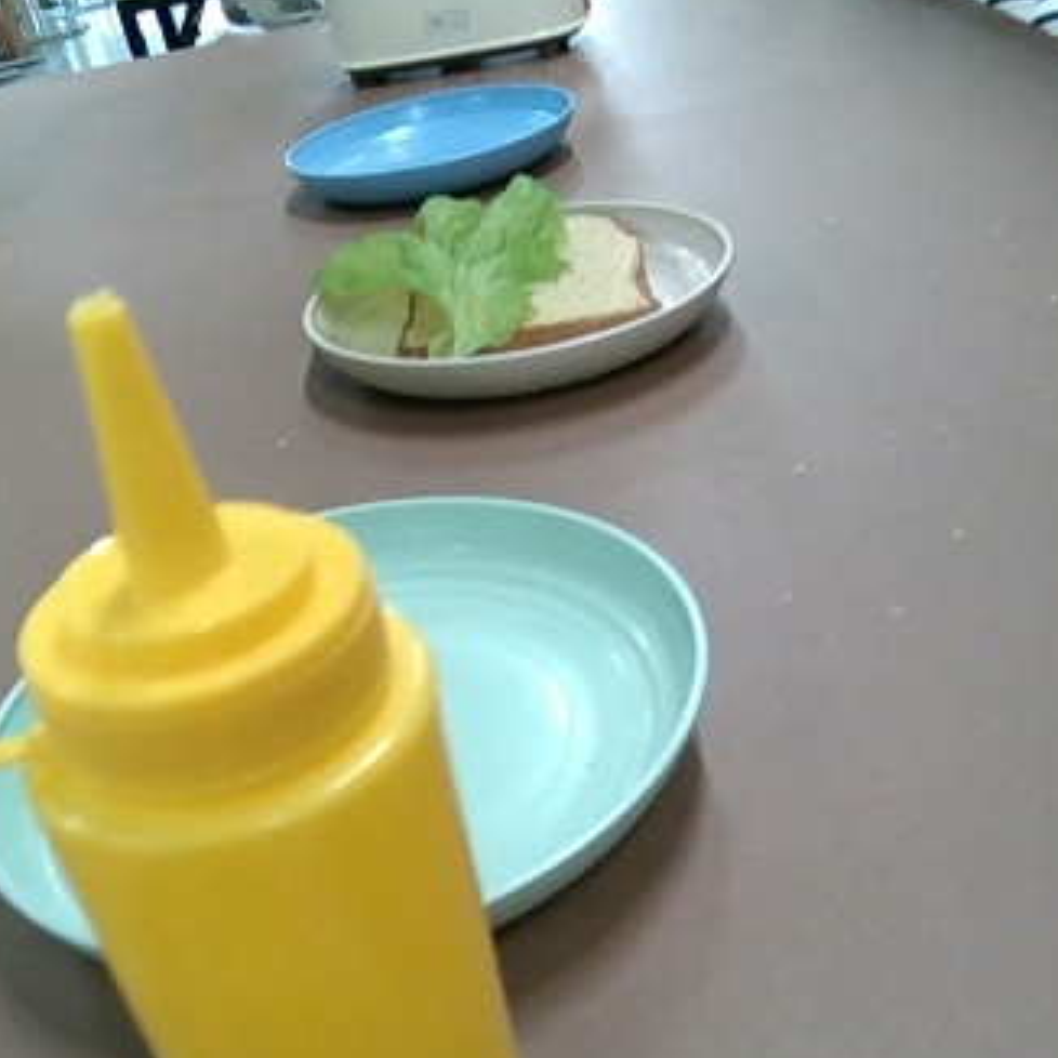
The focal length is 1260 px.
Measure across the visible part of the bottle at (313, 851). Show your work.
Actual span ≈ 4.1 cm
Edge pixels: (83, 902), (457, 820)
Span in the image = √((457 − 83)² + (902 − 820)²) = 383 px
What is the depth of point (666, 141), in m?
0.819
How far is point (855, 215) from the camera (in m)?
0.642
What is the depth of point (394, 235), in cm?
56.9
